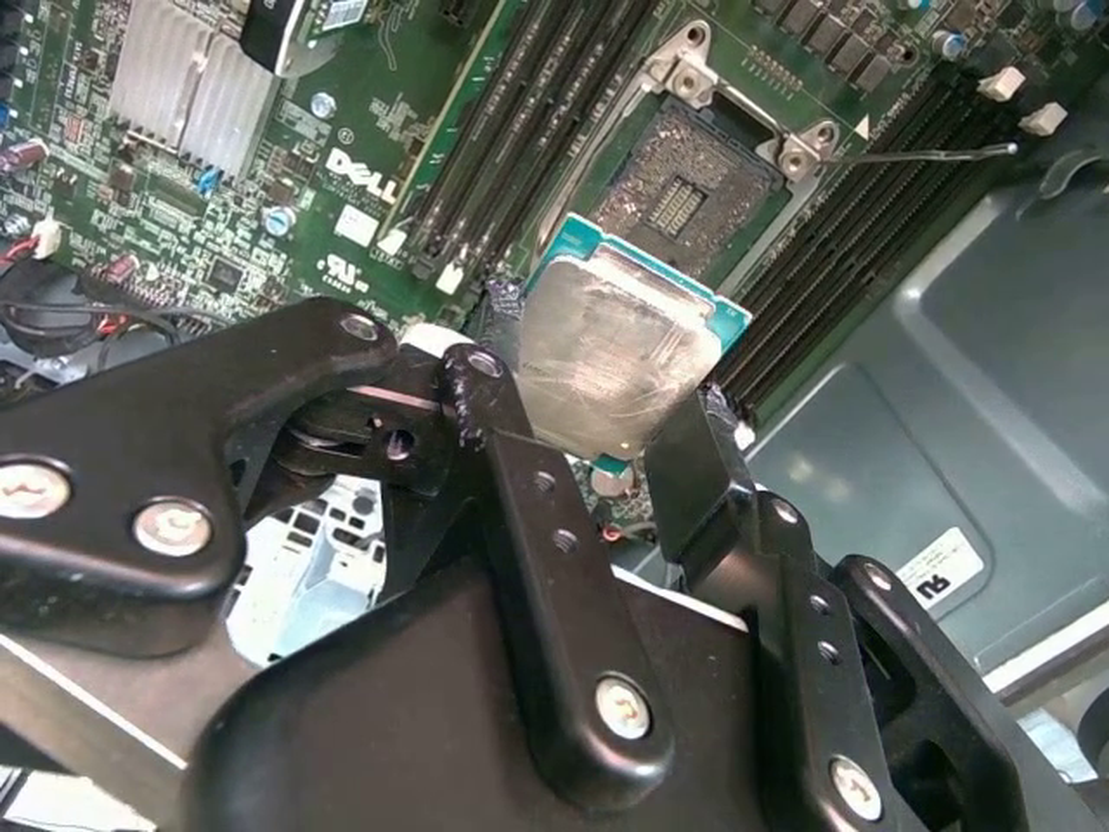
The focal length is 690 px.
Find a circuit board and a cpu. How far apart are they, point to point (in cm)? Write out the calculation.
Circuit board: pixel (390, 104), depth ≈ 22.9 cm
Cpu: pixel (616, 356), depth ≈ 14.4 cm
Difference across the image ≈ 11.3 cm
Depth difference = 22.9 - 14.4 = 8.5 cm
Distance = √(difference across the image² + depth difference²) = √(11.3² + 8.5²) = 14.1 cm
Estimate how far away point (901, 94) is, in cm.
22.5
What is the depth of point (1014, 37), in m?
0.215
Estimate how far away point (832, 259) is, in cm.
25.4
